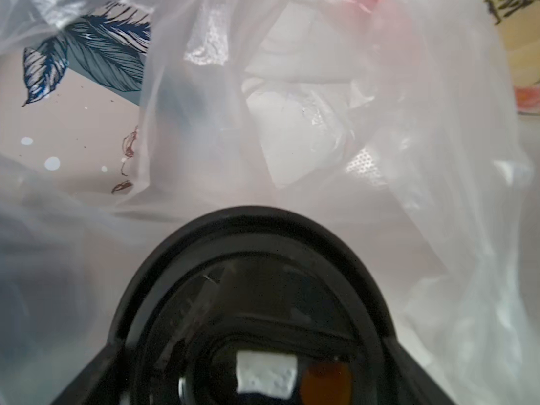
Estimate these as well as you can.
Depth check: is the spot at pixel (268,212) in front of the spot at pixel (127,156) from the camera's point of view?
yep
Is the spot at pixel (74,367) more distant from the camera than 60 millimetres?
yep
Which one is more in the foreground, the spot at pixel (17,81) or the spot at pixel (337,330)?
spot at pixel (337,330)
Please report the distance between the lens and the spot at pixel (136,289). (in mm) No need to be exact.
93
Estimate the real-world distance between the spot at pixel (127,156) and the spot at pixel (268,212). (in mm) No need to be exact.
590
